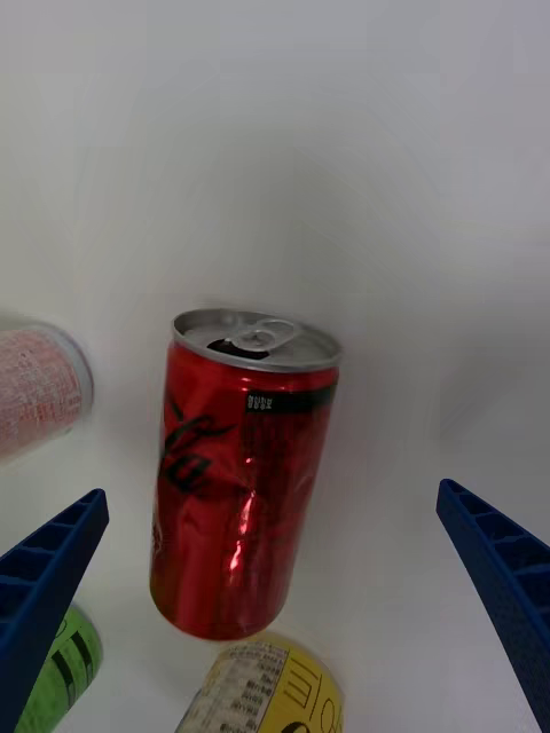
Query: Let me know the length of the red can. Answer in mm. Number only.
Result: 111
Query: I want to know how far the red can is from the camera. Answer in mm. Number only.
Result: 126
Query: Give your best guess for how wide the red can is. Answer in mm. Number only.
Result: 50
